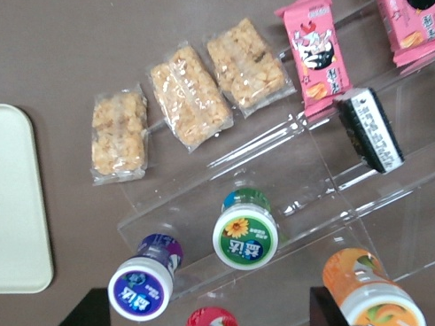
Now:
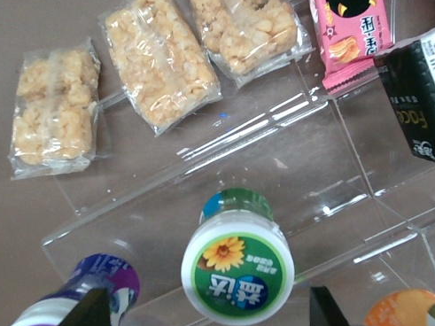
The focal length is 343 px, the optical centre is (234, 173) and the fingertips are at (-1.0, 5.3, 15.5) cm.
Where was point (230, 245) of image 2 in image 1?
[240, 223]
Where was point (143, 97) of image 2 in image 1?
[180, 125]
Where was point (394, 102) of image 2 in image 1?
[345, 130]
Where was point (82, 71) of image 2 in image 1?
[136, 108]
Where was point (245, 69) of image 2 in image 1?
[249, 105]
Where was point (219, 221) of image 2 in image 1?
[233, 210]
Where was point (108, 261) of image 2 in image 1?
[163, 238]
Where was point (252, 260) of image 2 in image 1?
[253, 231]
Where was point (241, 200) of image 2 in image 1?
[248, 196]
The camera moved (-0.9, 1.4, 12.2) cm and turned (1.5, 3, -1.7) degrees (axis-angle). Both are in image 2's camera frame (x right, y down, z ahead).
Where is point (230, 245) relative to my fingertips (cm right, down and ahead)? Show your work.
Match in image 1: (240, 223)
Lens distortion: small, but the parallax is too slight for a reliable depth
Estimated depth ~ 16.2 cm
Right of the camera = (x - centre x) * depth / focal length = (230 - 234) * 16.2 / 343 = -0.2 cm
Down from the camera = (y - centre y) * depth / focal length = (245 - 173) * 16.2 / 343 = 3.4 cm
Offset = (right, down, depth) - fingertips = (-0.2, 3.4, 16.2) - (-1.0, 5.3, 15.5) = (0.8, -1.9, 0.7) cm
Between the fingers? maybe
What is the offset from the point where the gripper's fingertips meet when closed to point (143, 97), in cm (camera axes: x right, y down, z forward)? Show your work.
Match in image 1: (180, 125)
Lens distortion: small
With the camera's turn undone = (180, 125) rotated by (-1.5, -3, 1.7) degrees = (163, 132)
Shift in y = 132 - 97 = 35 px
Pixels from centre = 132 - 173 = -41 px
Depth = (focal length * move down - pixels from centre * move ahead) / shift = (343 * 1.4 - (-41) * 12.2) / 35 = (480.2 - (-500.2)) / 35 = 980.4 / 35 = 28.0 cm
Right of the camera = (x - centre x) * depth / focal length = (143 - 234) * 28.0 / 343 = -7.4 cm
Down from the camera = (y - centre y) * depth / focal length = (97 - 173) * 28.0 / 343 = -6.2 cm
Offset = (right, down, depth) - fingertips = (-7.4, -6.2, 28.0) - (-1.0, 5.3, 15.5) = (-6.4, -11.5, 12.5) cm
Between the fingers? no
